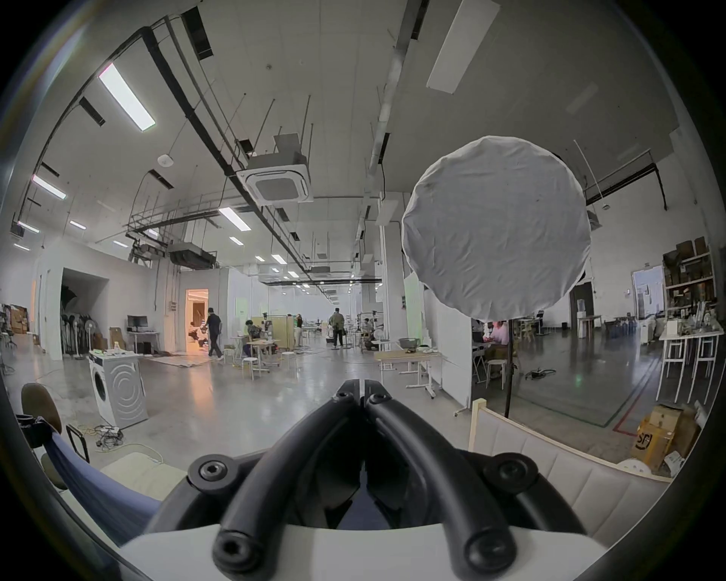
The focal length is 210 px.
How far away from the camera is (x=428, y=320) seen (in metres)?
3.941

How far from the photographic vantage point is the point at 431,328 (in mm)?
3758

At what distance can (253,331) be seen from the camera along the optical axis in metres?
5.778

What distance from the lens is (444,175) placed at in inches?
26.59

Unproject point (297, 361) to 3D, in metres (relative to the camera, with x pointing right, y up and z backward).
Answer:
(-1.967, -2.121, -6.026)

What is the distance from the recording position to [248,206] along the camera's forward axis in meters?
4.018

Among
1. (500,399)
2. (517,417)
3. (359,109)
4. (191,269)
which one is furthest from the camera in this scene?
(191,269)

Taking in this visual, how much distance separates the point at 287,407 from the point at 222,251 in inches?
248.91

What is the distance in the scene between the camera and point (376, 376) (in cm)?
450.1

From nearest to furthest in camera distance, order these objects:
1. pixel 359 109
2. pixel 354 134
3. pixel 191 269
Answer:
pixel 359 109, pixel 354 134, pixel 191 269

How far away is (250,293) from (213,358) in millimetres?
2738

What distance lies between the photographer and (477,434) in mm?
782

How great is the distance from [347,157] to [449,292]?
5144mm

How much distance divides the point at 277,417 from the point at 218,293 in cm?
540.1

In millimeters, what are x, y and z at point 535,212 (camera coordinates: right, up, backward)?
(628, 286, -581)

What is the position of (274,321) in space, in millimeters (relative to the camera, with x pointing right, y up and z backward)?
(-3023, -1040, -6846)

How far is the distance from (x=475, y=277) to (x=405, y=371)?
4.269 meters

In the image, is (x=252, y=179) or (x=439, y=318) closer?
(x=252, y=179)

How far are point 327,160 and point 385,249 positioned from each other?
118.69 inches

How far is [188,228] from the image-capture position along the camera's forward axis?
5631 mm

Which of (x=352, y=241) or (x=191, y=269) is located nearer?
(x=191, y=269)

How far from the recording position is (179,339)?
5509mm

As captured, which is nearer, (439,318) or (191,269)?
(439,318)
